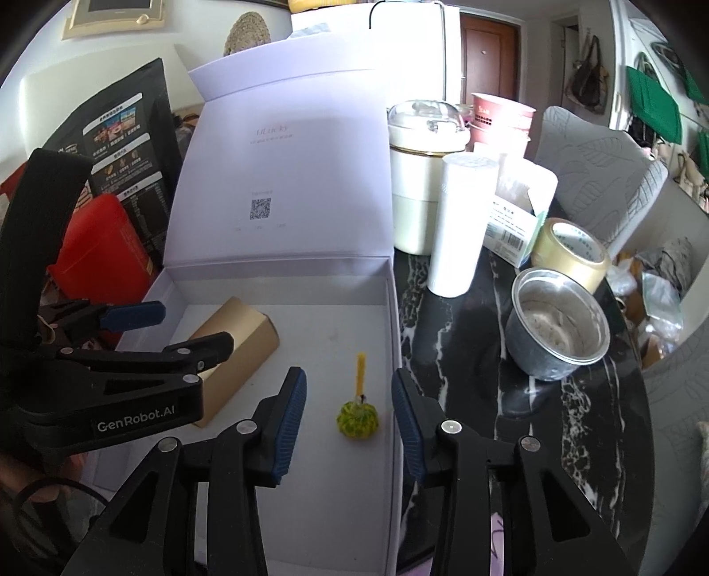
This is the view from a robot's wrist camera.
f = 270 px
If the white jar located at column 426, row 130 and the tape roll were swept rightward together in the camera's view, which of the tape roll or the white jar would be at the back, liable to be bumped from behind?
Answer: The white jar.
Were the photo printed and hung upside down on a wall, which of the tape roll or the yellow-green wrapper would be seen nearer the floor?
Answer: The tape roll.
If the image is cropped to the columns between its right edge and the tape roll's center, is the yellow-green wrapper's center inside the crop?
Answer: No.
